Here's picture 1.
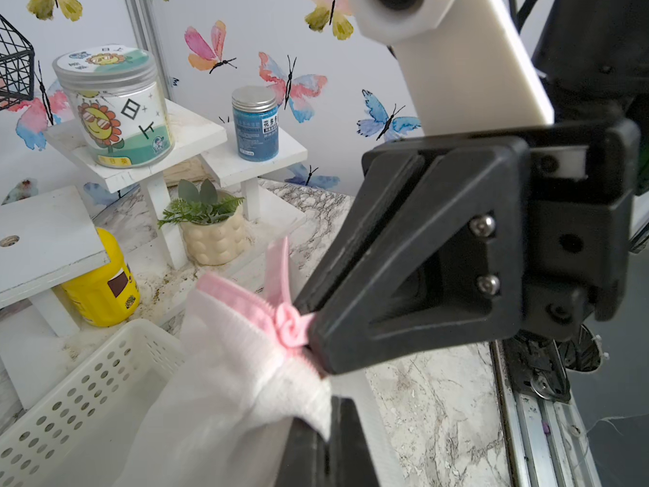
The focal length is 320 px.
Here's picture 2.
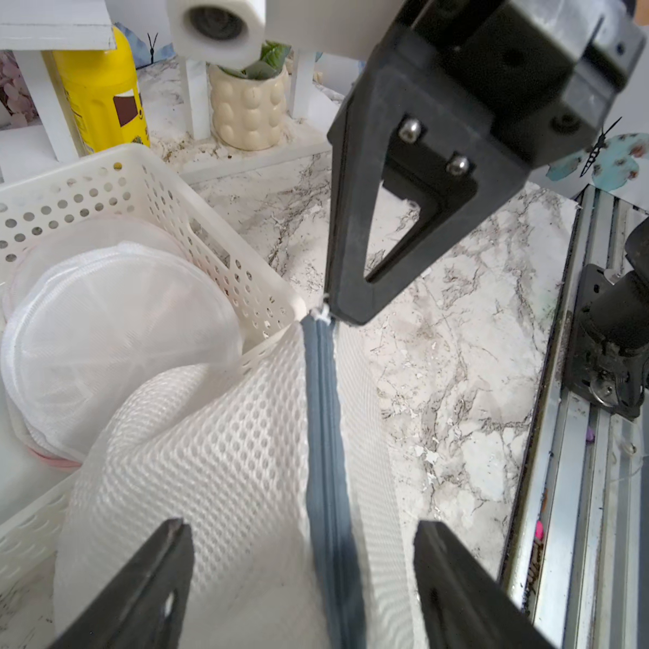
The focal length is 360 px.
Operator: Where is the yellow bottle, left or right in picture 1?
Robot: left
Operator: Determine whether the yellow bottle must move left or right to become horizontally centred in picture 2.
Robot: right
